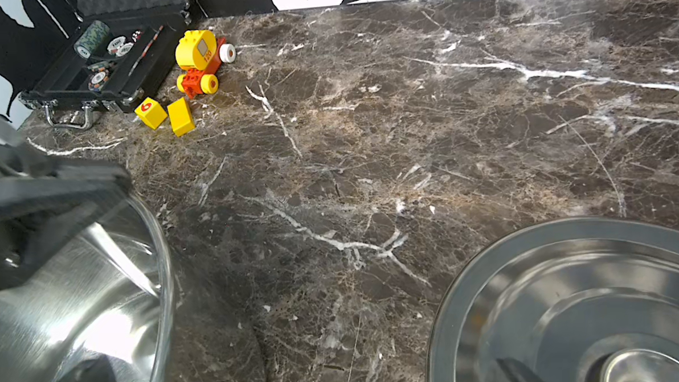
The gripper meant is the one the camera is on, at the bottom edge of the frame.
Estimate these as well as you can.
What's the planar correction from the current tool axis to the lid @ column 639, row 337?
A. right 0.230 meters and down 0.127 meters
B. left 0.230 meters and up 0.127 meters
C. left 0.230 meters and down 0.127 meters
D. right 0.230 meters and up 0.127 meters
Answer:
A
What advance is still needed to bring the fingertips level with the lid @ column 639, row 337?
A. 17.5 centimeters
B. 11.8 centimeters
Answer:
B
